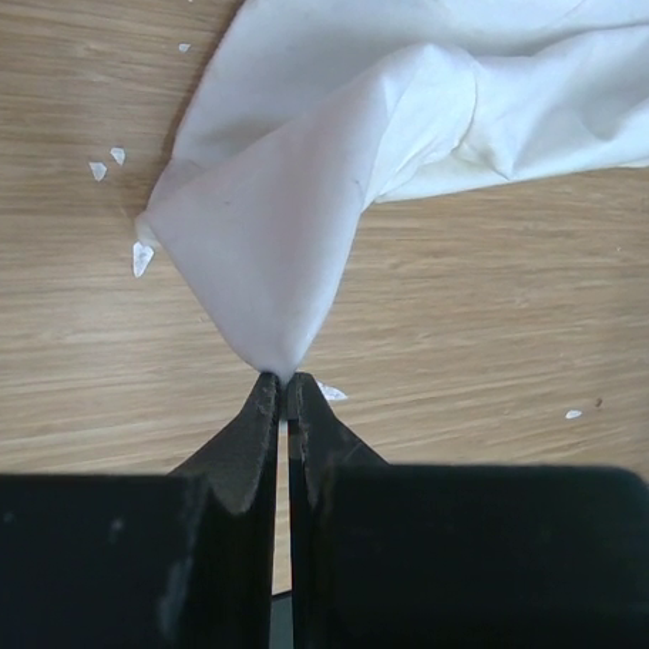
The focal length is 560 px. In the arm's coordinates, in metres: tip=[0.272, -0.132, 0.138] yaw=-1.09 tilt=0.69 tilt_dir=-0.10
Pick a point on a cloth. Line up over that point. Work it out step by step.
Cloth: at (363, 86)
Where the gripper would land: (176, 271)
Gap right in the image ≈ 0.064 m
Gap up in the image ≈ 0.079 m
Image right, in the arm's axes = (cos(yaw), sin(yaw)) = (cos(-1.09), sin(-1.09)) = (0.462, -0.887)
Image up, in the arm's axes = (-sin(yaw), cos(yaw)) = (0.887, 0.462)
Move = gap right × image right + gap up × image up = 0.064 × (0.462, -0.887) + 0.079 × (0.887, 0.462) = (0.100, -0.020) m
New position = tip + move = (0.272, -0.132) + (0.100, -0.020) = (0.372, -0.152) m
Length of the move = √(0.100² + (-0.020)²) = 0.102 m
Already lined up (within 0.02 m)? 0.102 ≥ 0.02, so no
